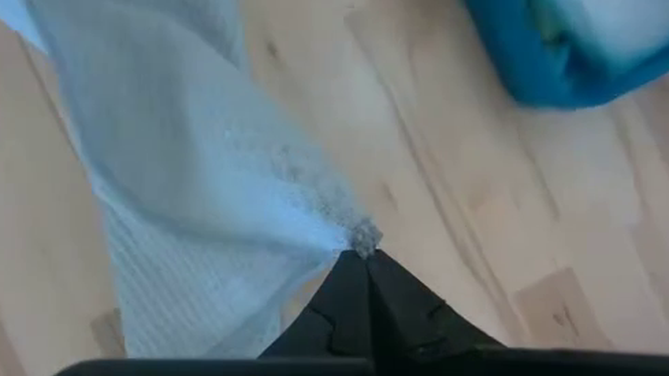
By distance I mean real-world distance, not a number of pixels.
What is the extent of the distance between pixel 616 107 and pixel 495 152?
0.282 ft

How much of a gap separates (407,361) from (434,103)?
0.250 metres

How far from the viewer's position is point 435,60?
0.973 ft

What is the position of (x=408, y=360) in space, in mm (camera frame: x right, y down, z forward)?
(11, 25, 66)

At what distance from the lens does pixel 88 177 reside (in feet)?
0.930

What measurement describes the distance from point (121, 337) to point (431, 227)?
0.717 ft

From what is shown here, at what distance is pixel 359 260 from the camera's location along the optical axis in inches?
3.88

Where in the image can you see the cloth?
(188,203)

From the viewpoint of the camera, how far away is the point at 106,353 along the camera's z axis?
28.6cm

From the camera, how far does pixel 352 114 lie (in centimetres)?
29.3

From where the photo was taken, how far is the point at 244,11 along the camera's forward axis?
0.290m

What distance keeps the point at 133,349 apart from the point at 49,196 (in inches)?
4.53

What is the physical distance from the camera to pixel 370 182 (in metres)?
0.294

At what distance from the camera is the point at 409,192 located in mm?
296

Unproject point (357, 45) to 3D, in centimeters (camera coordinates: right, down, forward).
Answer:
(1.5, -9.4, 29.4)

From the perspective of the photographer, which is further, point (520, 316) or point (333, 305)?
point (520, 316)

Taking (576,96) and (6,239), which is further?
(6,239)

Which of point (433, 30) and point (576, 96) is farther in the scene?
point (433, 30)
